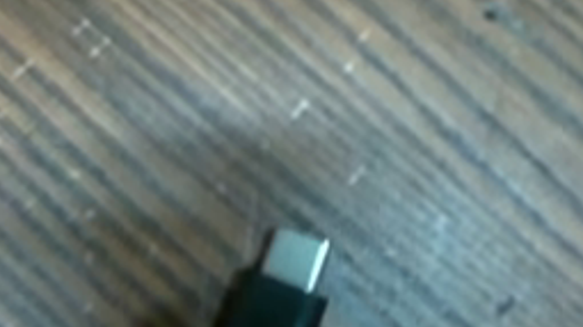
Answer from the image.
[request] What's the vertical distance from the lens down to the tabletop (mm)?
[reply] 108mm
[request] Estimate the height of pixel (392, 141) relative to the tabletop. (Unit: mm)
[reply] 0mm
